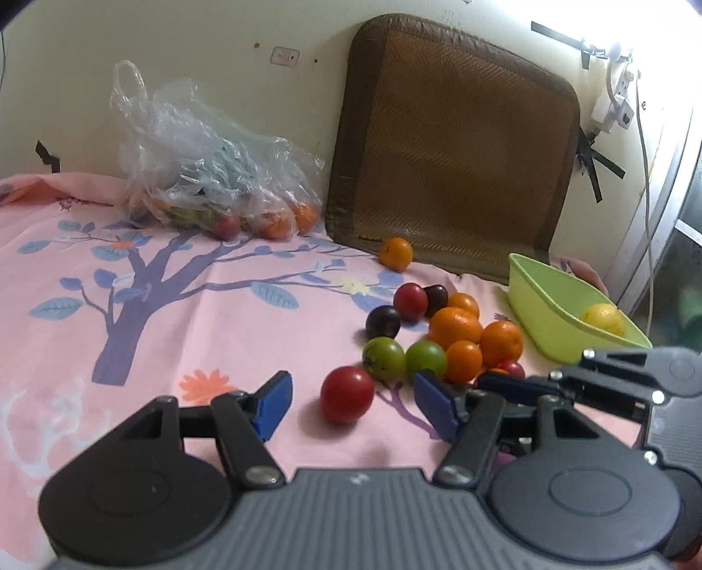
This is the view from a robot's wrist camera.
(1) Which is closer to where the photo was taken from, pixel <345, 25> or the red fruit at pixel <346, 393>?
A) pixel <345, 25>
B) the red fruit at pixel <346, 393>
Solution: B
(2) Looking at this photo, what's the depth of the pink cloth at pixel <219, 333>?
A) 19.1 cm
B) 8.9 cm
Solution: A
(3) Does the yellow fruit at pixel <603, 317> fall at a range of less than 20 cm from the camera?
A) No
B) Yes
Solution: A
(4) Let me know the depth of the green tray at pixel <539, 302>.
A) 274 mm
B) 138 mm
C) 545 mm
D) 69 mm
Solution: A
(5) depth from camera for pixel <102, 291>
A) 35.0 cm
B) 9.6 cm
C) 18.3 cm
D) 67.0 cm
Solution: C
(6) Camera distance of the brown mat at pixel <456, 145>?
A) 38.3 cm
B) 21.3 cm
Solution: A
